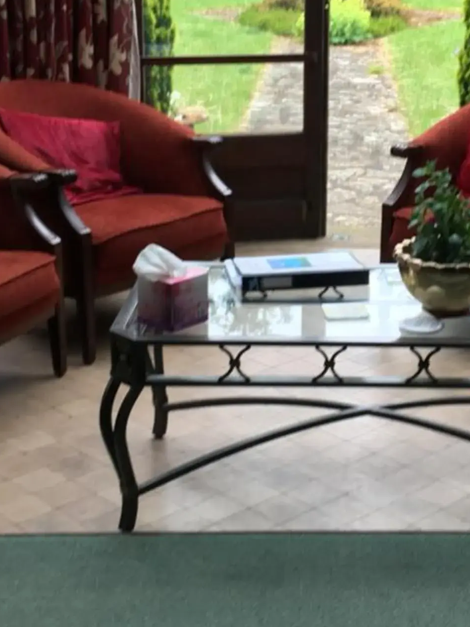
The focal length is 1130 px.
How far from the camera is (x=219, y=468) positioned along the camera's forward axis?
320 cm

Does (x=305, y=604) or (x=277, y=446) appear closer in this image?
(x=305, y=604)

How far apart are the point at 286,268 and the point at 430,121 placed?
20.0 feet

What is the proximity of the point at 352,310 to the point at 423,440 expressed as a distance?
56 centimetres

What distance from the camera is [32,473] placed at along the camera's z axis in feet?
10.5

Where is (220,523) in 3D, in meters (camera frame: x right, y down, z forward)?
(-0.03, 0.51, 2.92)

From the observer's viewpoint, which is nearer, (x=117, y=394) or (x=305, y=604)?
(x=305, y=604)

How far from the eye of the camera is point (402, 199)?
13.2ft

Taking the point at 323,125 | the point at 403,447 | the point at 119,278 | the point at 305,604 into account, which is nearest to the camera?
the point at 305,604

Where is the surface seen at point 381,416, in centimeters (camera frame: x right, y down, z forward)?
(39, 27, 307)

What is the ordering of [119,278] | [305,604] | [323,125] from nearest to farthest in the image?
1. [305,604]
2. [119,278]
3. [323,125]

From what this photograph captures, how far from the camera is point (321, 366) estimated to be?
4.01 meters

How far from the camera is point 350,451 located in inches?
129

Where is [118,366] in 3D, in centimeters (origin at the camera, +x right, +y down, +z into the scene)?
(-28, 12, 279)

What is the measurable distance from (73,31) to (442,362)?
1957 millimetres

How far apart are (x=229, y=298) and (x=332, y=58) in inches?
277

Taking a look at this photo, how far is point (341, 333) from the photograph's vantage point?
2.80 metres

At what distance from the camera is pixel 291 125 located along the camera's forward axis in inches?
195

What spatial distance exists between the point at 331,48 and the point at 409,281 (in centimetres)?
688

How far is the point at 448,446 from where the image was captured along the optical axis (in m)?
3.26

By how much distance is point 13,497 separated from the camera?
10.1 ft

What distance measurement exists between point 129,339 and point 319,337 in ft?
1.48

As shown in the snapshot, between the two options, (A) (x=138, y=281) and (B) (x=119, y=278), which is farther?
(B) (x=119, y=278)
